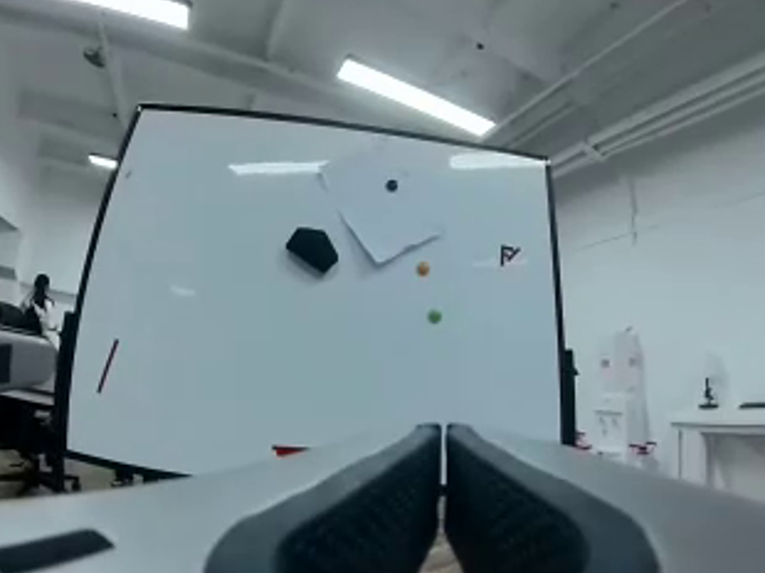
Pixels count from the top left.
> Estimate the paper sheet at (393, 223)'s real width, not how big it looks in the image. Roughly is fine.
25 cm
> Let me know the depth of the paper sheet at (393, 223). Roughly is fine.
93 cm
